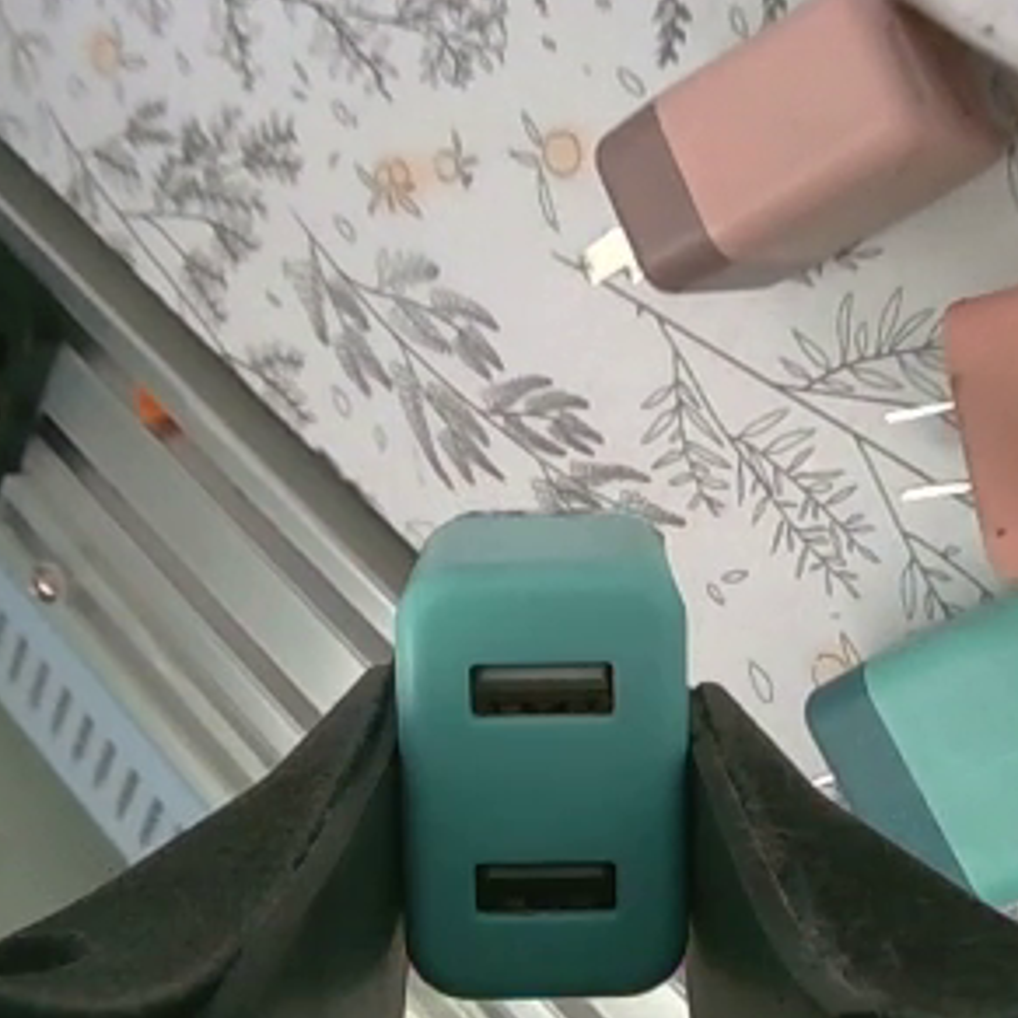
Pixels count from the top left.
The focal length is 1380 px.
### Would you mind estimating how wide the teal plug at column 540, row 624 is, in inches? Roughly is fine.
~1 inch

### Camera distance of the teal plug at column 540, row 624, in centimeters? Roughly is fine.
~12 centimeters

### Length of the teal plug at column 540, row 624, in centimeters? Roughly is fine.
~4 centimeters

